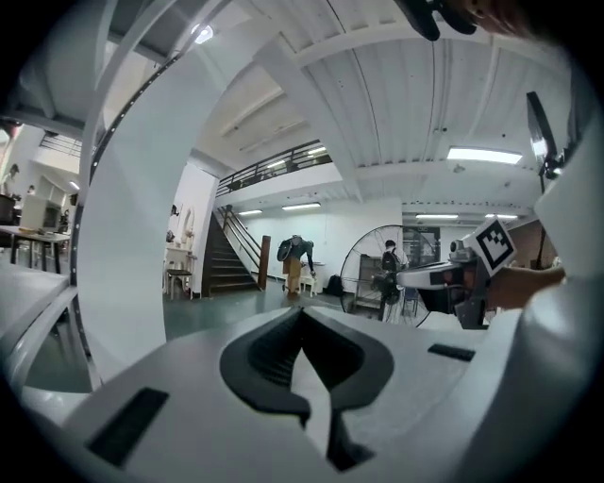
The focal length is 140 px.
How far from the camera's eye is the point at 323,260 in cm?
392.4

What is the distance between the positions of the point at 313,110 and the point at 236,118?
560.4 cm

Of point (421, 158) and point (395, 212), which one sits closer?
point (421, 158)

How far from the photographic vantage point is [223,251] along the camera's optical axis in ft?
12.254

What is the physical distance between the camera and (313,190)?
123.48 inches

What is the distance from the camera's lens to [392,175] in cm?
210.8

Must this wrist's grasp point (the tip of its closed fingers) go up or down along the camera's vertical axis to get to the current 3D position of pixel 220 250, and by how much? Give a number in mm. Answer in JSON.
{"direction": "down", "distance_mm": 325}

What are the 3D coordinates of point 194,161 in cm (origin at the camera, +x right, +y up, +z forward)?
(-483.8, 350.5, 522.6)

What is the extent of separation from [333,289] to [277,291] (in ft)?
4.573

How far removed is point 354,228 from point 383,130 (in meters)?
2.442

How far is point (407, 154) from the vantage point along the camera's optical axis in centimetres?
175.8

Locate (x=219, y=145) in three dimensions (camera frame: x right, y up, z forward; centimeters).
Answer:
(-388.9, 446.7, 565.7)

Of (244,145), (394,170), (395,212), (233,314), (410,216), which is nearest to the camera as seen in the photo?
(233,314)

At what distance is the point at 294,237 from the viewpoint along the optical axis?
295.9 centimetres

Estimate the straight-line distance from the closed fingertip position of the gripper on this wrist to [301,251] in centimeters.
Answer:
281.6

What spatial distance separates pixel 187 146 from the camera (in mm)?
291

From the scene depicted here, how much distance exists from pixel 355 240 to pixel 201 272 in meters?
3.453

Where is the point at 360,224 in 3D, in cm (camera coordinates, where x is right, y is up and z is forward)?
(157.9, 31.8, 350.7)

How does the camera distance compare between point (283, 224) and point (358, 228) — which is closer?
point (358, 228)

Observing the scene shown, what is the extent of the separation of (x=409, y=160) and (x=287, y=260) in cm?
296.0

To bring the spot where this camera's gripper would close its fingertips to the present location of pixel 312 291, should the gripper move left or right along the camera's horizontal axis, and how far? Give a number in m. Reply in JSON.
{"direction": "right", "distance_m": 0.325}

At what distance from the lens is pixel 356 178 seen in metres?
2.427

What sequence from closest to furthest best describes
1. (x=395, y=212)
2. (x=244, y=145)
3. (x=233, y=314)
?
(x=233, y=314) < (x=395, y=212) < (x=244, y=145)

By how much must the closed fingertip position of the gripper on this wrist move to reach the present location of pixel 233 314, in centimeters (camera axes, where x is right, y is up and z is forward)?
(-90.9, -101.3, 159.1)

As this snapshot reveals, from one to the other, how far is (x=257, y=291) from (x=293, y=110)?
6109mm

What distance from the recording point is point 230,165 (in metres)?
6.452

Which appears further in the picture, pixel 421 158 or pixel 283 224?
pixel 283 224
